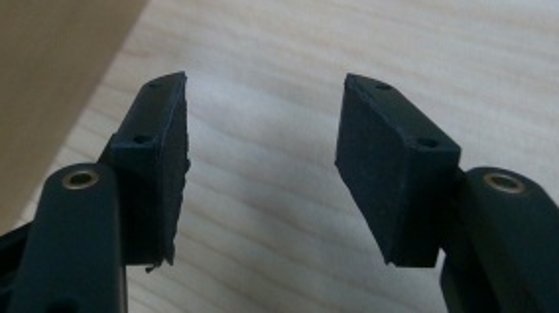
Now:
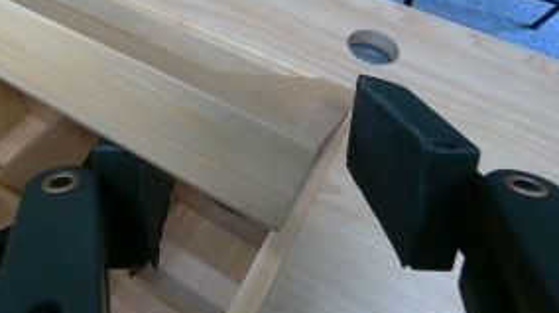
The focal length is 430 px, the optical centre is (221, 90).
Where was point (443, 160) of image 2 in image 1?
on the gripper
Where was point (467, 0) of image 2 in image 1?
out of view
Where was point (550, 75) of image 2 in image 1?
out of view
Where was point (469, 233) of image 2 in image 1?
on the gripper
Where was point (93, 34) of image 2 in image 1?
moved
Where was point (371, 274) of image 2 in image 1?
out of view
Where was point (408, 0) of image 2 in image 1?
out of view
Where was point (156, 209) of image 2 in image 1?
on the gripper
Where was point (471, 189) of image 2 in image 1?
on the gripper
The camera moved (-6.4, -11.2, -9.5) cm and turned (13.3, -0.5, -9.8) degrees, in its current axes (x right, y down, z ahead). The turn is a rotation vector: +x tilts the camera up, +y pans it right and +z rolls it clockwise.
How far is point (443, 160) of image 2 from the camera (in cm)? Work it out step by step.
In image 1: it moves with the camera, so can't triangulate
Depth ~ 7.0 cm
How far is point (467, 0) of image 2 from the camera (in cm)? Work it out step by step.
In image 1: out of view, so can't triangulate
Depth ~ 148.5 cm
